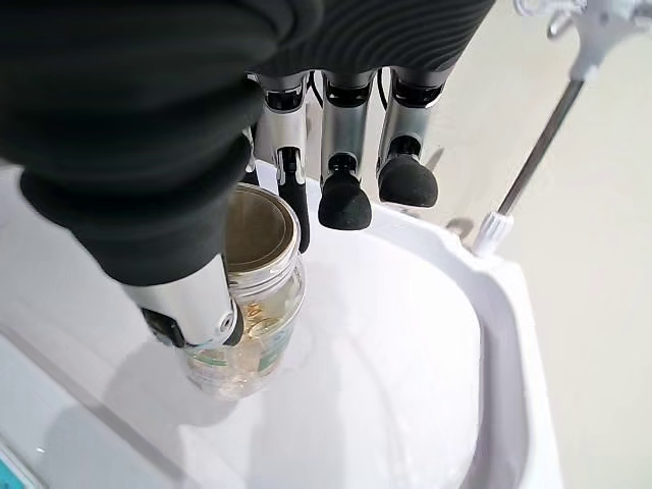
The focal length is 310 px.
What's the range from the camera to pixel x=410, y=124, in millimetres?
122 millimetres
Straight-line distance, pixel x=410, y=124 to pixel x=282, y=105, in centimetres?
5.0 centimetres
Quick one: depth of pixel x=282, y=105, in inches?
4.8 inches
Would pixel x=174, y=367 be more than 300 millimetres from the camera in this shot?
nope
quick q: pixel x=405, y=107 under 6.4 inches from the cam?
yep
